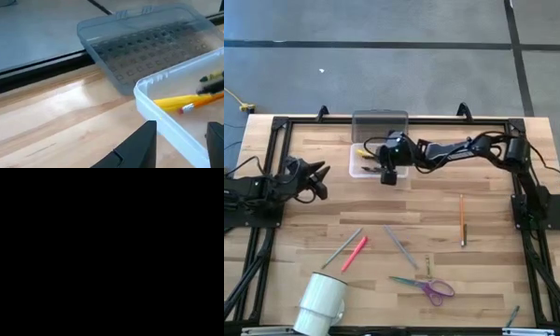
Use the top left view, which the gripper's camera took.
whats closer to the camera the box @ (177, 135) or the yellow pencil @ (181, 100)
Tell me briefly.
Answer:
The box, it seems.
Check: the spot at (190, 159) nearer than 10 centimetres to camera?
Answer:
no
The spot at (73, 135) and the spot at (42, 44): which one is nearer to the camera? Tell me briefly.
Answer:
It's the spot at (73, 135).
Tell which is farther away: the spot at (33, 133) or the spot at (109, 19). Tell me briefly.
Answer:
Probably the spot at (109, 19).
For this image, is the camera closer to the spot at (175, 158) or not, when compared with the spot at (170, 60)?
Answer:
yes
